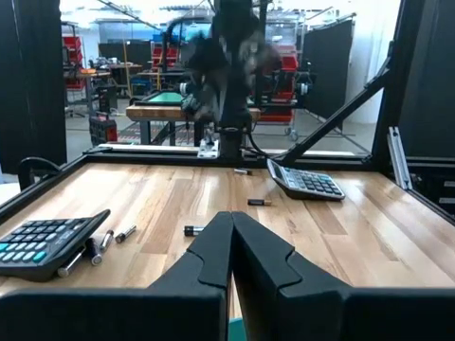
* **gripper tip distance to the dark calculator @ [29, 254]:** 34.6cm
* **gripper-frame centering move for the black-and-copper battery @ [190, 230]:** 3.5cm to the left; 18.3cm down
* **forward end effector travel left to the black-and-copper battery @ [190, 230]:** 30.9cm
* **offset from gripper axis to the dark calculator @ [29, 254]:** 22.2cm to the left; 16.0cm down
